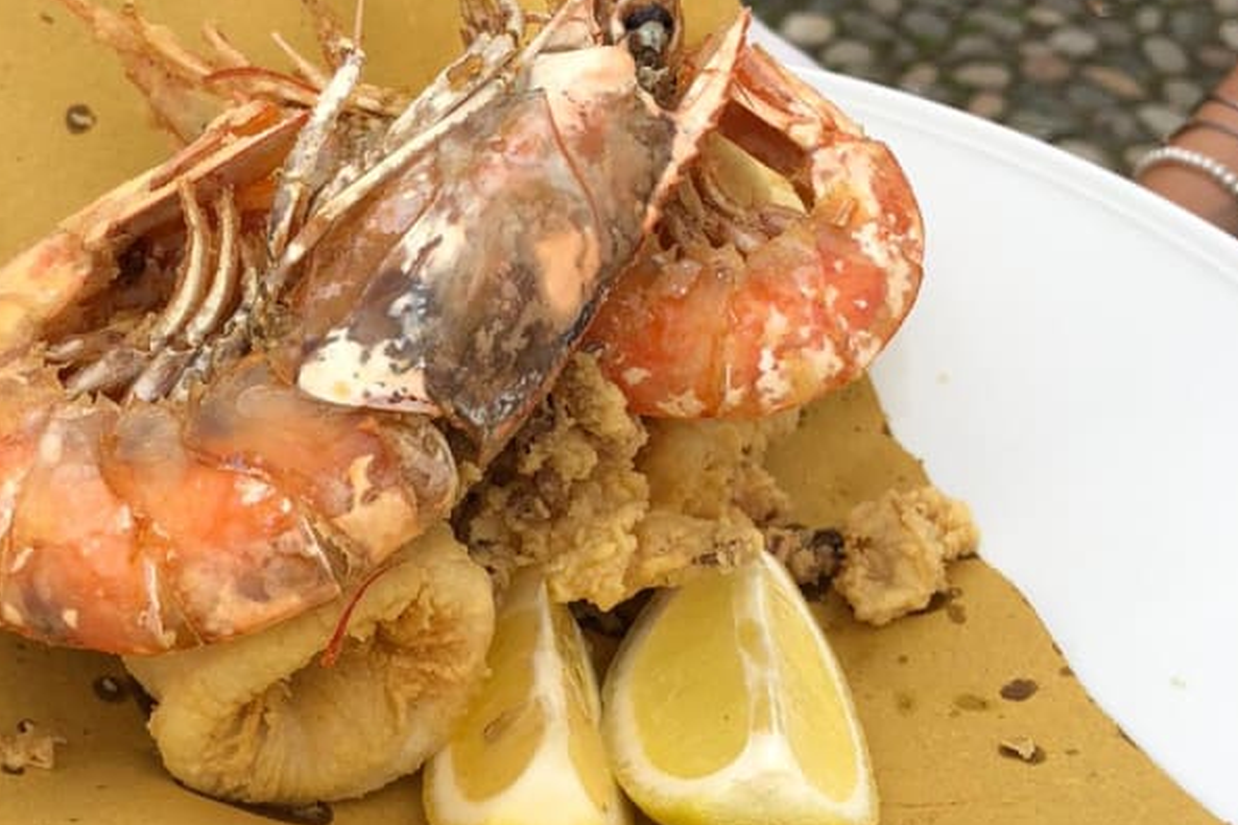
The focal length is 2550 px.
Operator: What is the depth value of the fried batter piece near (330, 686) in cm? Reply in plain English.
Robot: 34.8 cm from the camera.
Operator: Measured side to side, is the prawn shell near (487, 253) larger than 5 cm? (Y/N)
Robot: N
Operator: Any idea how far the fried batter piece near (330, 686) is from the prawn shell near (487, 253) in cm? Reply in plain English.
Robot: Close to 6.3 cm.
Operator: How long is the fried batter piece near (330, 686), as best you can tell in cm? Reply in plain English.
Robot: I make the fried batter piece near (330, 686) about 4.8 cm.
